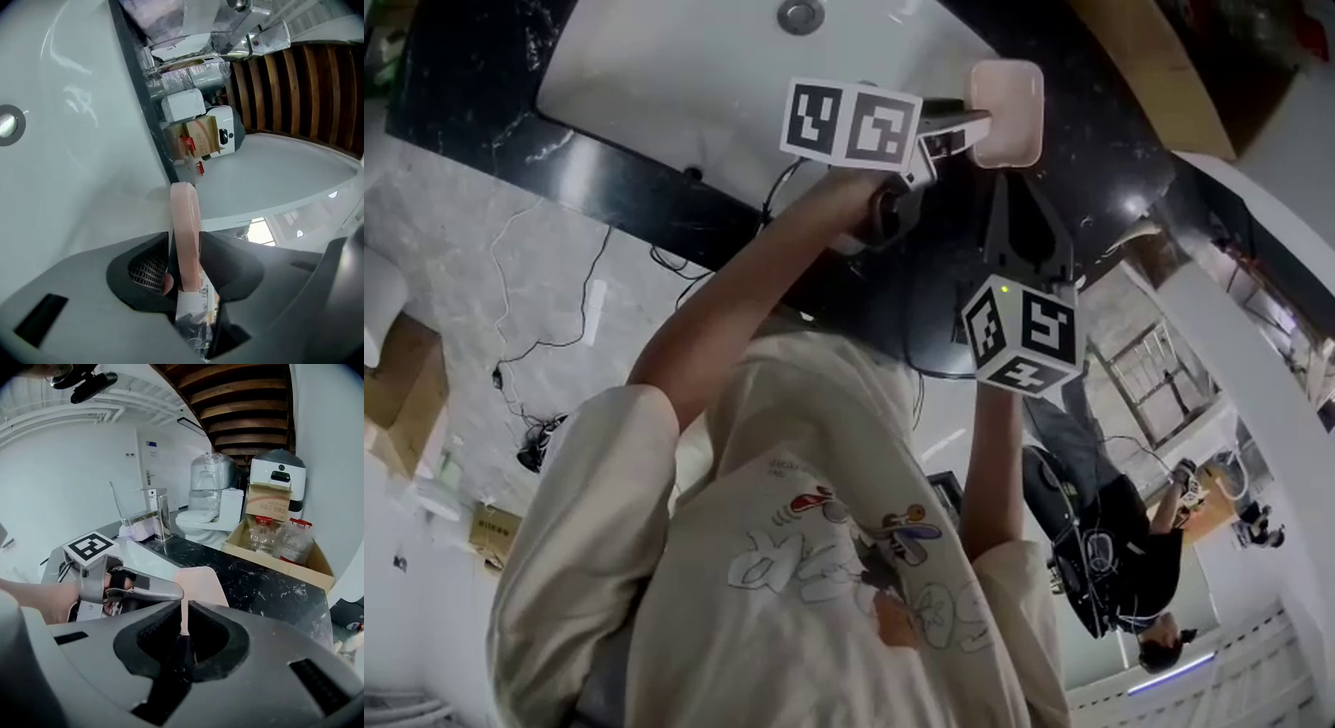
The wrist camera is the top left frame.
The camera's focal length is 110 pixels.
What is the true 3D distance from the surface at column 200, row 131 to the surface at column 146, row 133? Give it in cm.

79.7 cm

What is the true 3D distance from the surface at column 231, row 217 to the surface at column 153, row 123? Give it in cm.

74.0 cm

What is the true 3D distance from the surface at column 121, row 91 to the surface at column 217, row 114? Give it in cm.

113.6 cm

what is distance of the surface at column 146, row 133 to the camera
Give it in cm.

10.9 cm

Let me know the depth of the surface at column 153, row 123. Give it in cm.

11.1 cm

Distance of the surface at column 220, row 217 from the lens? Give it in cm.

68.5 cm

